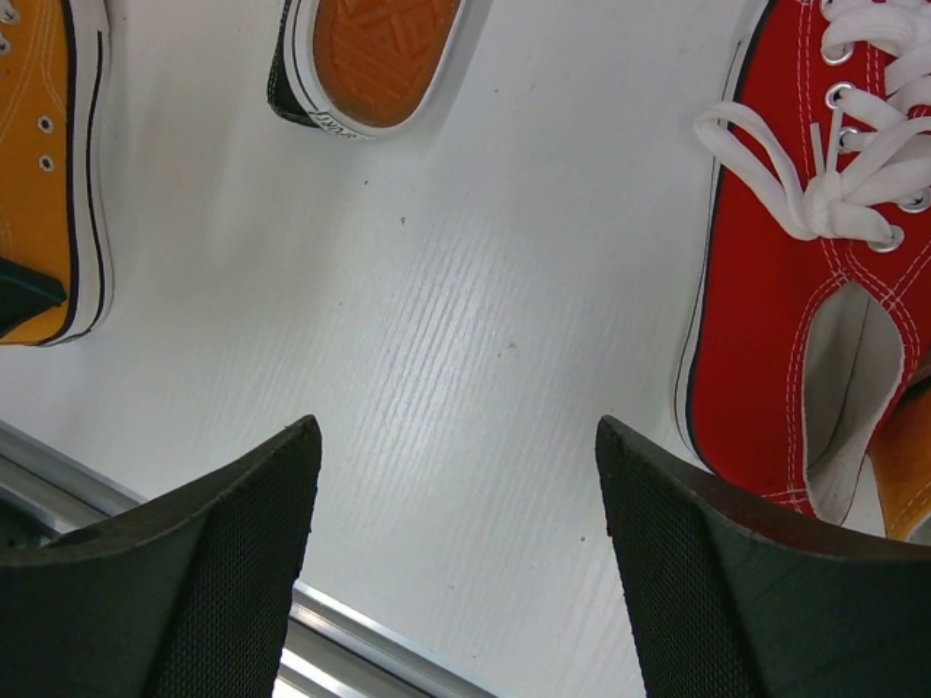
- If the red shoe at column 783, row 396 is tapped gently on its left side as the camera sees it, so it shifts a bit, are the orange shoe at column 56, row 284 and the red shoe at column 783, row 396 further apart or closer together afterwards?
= further apart
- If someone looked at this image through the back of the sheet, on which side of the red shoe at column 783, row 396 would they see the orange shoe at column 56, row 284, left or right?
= right
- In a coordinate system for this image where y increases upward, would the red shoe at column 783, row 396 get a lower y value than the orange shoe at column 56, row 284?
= yes
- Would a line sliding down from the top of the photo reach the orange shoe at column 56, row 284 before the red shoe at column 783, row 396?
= yes
